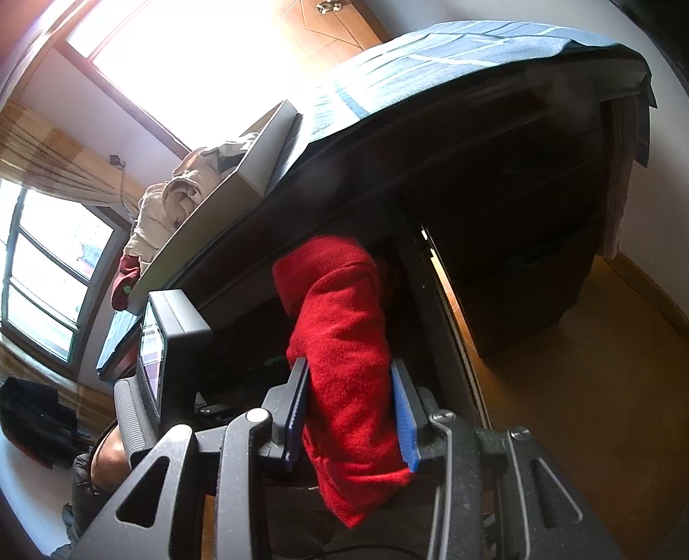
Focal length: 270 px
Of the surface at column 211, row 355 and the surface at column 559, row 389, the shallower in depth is the surface at column 211, row 355.
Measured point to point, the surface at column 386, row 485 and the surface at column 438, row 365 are 7.7 cm apart.
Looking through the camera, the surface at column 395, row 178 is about 18.8 cm away.
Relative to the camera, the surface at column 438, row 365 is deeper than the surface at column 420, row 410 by 6.0 cm.
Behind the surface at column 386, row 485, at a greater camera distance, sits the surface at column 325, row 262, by 4.7 cm.
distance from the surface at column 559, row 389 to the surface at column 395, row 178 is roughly 77.4 cm
